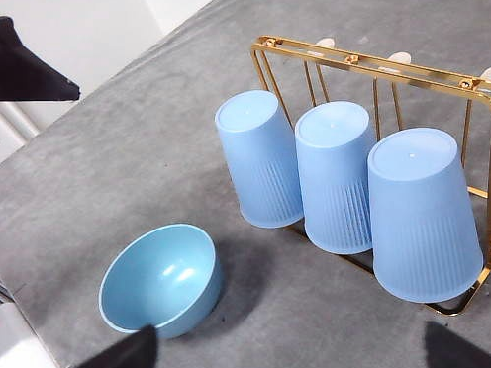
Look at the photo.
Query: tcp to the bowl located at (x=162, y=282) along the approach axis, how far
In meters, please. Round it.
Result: about 0.32 metres
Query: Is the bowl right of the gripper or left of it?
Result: left
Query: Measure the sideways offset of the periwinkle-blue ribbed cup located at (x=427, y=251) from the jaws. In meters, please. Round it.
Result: 0.09 metres right
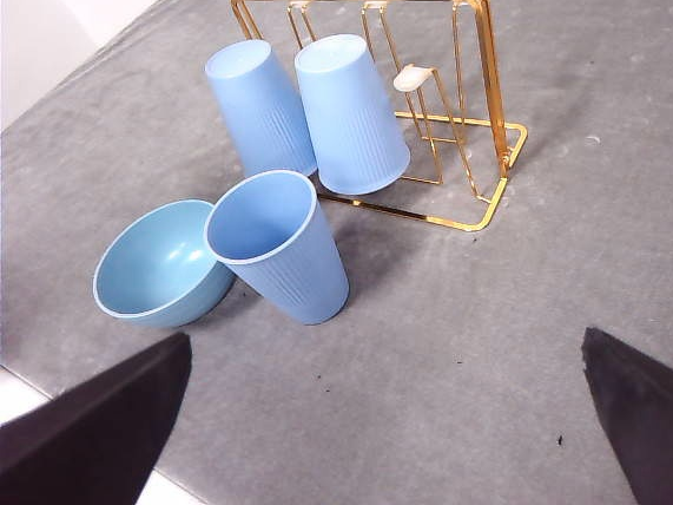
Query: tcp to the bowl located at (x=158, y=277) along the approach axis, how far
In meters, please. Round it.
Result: about 0.33 metres
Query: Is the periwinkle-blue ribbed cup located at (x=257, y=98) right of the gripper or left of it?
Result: left
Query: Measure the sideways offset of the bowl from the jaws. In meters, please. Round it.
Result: 0.21 metres left
